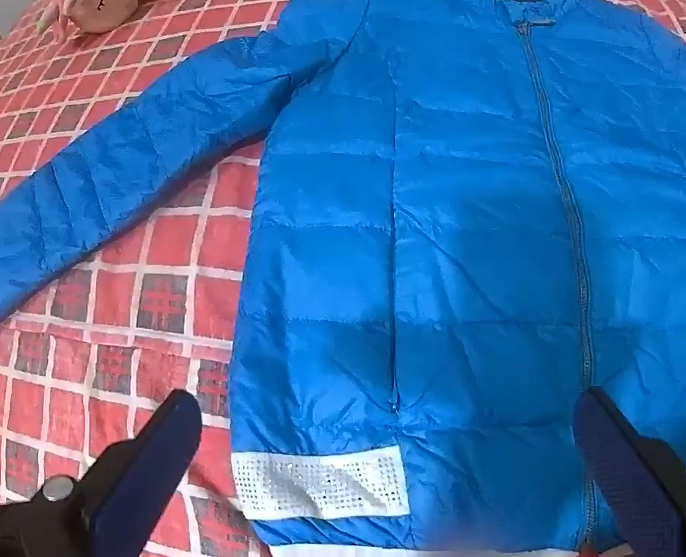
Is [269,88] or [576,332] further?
[269,88]

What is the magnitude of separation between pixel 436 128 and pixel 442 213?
82 mm

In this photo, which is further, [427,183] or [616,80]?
[616,80]

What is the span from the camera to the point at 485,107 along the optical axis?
1.122ft

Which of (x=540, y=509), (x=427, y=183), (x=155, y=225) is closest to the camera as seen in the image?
(x=540, y=509)

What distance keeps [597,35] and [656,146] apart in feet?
0.533

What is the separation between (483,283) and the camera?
0.273 meters

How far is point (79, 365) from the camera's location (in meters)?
0.306

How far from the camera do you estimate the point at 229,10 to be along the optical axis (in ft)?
1.542

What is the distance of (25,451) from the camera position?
0.926 feet

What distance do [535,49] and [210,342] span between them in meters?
0.393

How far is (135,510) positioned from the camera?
0.246 ft

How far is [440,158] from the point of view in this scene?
1.045ft

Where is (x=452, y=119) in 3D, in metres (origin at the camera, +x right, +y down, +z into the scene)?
(0.085, -0.126, 0.337)

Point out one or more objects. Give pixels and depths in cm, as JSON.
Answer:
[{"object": "red checked cover", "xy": [107, 317], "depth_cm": 31.8}, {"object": "blue quilted jacket", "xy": [497, 229], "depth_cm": 28.6}]

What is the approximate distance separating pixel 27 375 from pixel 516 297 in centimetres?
38.1

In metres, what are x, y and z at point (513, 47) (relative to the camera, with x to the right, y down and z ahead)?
(0.161, -0.225, 0.378)

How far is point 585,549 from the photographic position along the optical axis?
0.711 feet
